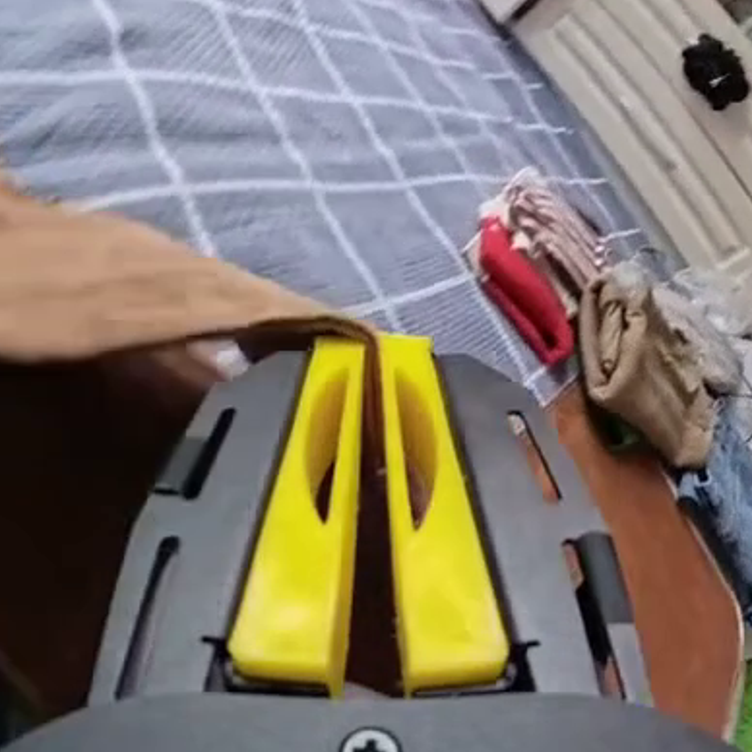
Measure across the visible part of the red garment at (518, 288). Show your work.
Physical span ≈ 48.1 cm
Opposite edges: (479, 234), (569, 358)
Span in the image = √((569 - 479)² + (358 - 234)²) = 153 px
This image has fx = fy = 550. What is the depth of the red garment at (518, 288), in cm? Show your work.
Distance from the camera = focal length · physical span / span in the image = 550 · 48.1 / 153 = 172.9 cm
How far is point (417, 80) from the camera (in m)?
2.083
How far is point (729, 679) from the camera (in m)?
1.511
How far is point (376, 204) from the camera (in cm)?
147.5
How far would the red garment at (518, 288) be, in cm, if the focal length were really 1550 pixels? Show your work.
Distance from the camera = focal length · physical span / span in the image = 1550 · 48.1 / 153 = 487.3 cm
